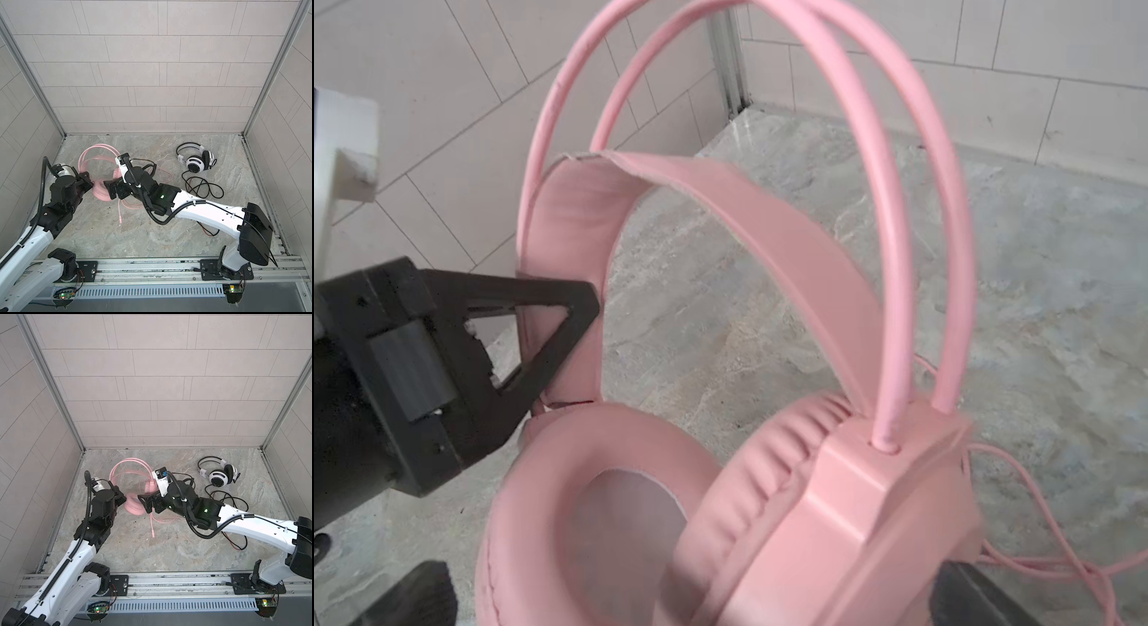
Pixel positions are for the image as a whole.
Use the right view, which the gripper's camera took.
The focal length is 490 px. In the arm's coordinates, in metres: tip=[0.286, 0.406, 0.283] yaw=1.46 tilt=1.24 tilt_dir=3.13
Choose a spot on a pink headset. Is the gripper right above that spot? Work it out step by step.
Pink headset: at (772, 520)
Where the gripper would land: (703, 615)
Offset right in the image ≈ 0.018 m
Offset up in the image ≈ 0.014 m
Image right, in the arm's axes = (cos(yaw), sin(yaw)) = (cos(1.46), sin(1.46)) = (0.111, 0.994)
Image up, in the arm's axes = (-sin(yaw), cos(yaw)) = (-0.994, 0.111)
Move = offset right × image right + offset up × image up = 0.018 × (0.111, 0.994) + 0.014 × (-0.994, 0.111) = (-0.012, 0.019) m
Goal = tip + move = (0.286, 0.406) + (-0.012, 0.019) = (0.274, 0.425) m
Length of the move = √((-0.012)² + 0.019²) = 0.022 m
Lined up (within 0.02 m)? 0.022 ≥ 0.02, so no
